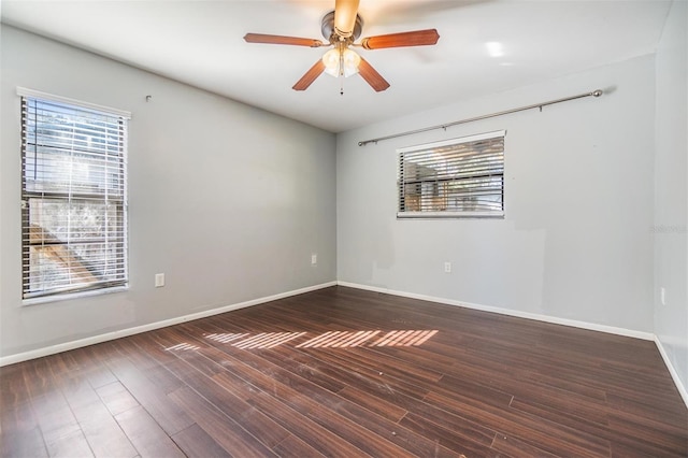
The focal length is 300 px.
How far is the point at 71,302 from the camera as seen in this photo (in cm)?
241

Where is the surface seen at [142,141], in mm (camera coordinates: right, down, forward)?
(-1859, -808, 2789)

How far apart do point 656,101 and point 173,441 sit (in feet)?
13.4

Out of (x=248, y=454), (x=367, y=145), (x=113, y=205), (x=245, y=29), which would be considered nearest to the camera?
(x=248, y=454)

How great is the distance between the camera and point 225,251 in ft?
11.3

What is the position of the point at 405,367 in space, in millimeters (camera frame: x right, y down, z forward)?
(433, 968, 2119)

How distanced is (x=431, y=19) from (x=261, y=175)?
2495 millimetres

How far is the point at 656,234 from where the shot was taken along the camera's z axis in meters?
2.47

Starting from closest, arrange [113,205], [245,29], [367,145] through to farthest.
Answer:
[245,29], [113,205], [367,145]

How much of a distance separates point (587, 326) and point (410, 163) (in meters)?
2.56

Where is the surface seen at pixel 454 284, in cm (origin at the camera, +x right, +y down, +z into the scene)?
(133, 67, 364)

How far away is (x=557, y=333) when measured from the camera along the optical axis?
2.72 m

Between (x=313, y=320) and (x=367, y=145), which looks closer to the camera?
(x=313, y=320)

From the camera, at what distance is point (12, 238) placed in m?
2.15

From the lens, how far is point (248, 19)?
2096mm

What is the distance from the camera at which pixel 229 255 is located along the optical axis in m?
3.48

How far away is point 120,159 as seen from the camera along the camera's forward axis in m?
2.68

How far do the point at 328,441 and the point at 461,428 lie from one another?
2.16ft

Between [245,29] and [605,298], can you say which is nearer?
[245,29]

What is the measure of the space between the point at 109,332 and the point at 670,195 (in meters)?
4.44

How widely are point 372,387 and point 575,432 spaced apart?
1.03 meters

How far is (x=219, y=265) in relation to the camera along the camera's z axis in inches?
133

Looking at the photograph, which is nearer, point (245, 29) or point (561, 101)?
point (245, 29)
